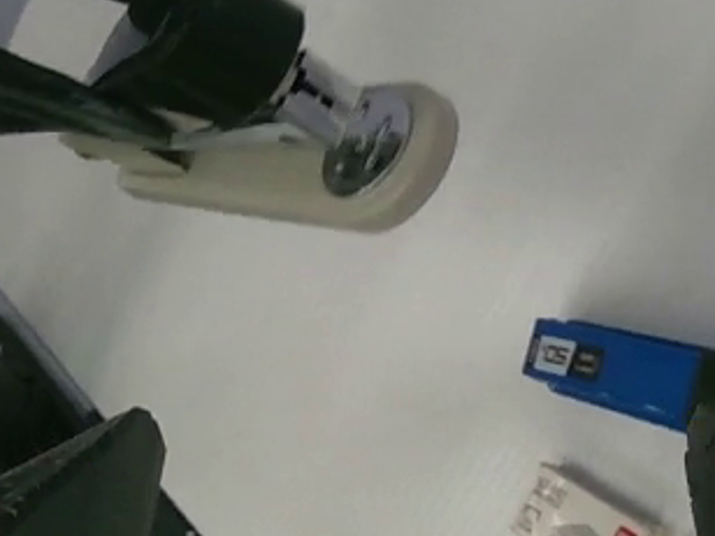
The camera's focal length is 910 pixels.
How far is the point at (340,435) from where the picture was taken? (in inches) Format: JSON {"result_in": 17.7}
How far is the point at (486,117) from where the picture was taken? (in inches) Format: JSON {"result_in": 16.8}
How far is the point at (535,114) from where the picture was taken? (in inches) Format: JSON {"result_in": 16.1}
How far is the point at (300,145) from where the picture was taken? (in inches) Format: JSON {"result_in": 8.5}
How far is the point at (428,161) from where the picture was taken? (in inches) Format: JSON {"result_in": 7.9}
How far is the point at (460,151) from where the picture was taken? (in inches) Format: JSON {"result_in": 17.1}
